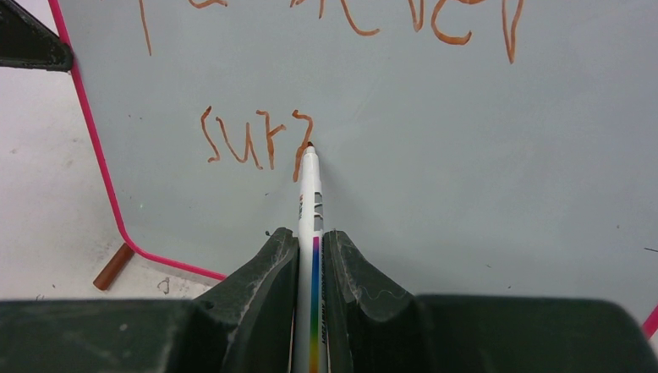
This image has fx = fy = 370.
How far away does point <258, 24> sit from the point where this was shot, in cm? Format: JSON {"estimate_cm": 17.9}
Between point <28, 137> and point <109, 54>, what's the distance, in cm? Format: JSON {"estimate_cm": 29.3}
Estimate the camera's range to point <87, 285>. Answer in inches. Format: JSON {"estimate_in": 12.1}
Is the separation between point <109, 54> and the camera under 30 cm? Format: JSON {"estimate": true}
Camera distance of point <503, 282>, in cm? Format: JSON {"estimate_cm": 21.0}
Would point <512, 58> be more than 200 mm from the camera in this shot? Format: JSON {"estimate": false}
